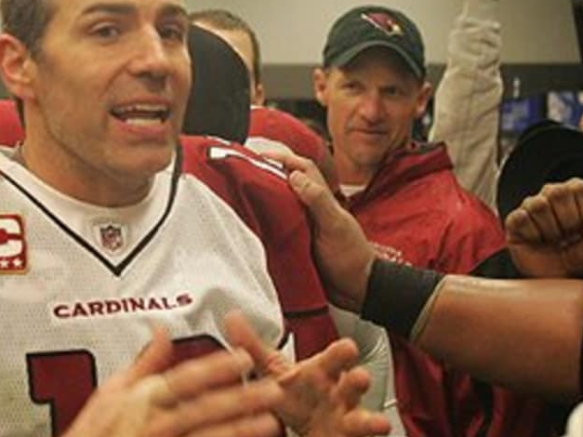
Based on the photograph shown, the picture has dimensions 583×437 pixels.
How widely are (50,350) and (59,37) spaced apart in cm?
53

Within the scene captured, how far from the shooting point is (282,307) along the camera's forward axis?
1819 millimetres

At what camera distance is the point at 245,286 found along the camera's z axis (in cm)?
175

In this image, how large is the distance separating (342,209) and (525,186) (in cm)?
39

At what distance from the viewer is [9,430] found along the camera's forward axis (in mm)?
1503

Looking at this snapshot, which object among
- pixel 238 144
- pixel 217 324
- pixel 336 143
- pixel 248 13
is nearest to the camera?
pixel 217 324

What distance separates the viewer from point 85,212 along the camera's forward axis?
5.56 ft

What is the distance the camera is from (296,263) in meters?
1.86

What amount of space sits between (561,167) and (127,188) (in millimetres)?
842

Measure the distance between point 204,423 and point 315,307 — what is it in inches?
27.6

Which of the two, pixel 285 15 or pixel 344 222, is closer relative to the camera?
pixel 344 222

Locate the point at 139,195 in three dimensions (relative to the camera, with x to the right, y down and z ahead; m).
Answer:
(-0.24, -0.04, 1.78)

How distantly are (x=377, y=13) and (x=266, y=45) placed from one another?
15.8ft

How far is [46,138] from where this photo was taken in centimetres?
175

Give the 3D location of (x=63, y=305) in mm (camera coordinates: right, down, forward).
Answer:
(-320, 123, 1577)

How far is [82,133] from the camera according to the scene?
173 cm

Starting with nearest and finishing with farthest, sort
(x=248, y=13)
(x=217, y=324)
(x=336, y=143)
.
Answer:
(x=217, y=324) < (x=336, y=143) < (x=248, y=13)

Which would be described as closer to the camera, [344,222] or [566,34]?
[344,222]

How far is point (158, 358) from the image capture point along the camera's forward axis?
4.03ft

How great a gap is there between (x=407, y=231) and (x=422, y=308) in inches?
35.3

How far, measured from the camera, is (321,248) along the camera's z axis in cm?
192

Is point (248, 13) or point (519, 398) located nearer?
point (519, 398)

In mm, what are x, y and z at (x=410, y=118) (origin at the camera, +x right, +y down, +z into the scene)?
(321, -272, 3138)
